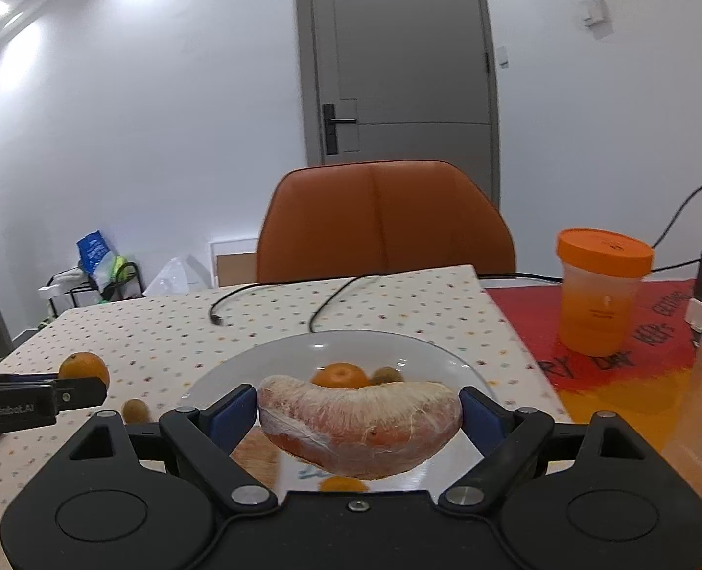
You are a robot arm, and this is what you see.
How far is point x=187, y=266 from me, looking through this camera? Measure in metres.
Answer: 1.662 metres
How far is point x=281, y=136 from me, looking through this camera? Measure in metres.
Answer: 1.556 metres
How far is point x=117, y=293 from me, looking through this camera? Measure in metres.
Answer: 1.652 metres
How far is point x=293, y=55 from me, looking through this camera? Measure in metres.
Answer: 1.415 metres
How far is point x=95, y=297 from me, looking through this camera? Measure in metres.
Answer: 1.660 metres
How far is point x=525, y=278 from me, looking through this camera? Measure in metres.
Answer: 0.502 metres
